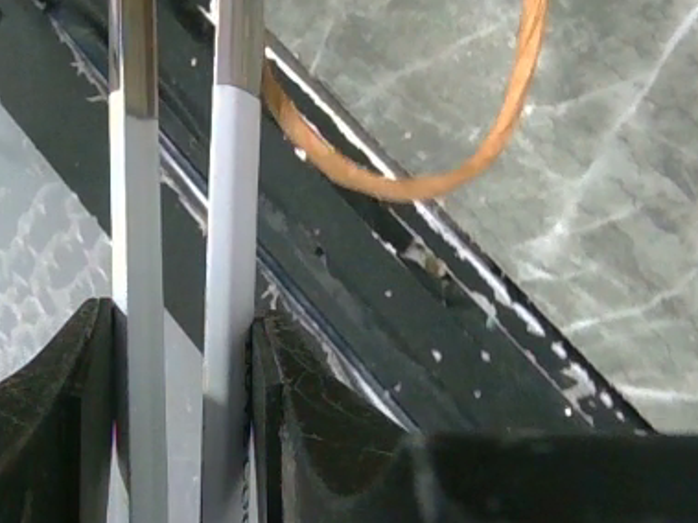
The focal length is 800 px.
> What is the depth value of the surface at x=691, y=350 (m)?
~0.221 metres
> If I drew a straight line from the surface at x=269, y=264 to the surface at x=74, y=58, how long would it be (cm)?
~11.7 centimetres
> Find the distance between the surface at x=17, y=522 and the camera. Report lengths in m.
~0.066 metres
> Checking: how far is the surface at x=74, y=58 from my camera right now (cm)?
~30.5 centimetres
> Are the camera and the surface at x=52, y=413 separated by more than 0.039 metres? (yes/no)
Yes
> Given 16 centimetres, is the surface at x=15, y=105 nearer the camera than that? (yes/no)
No
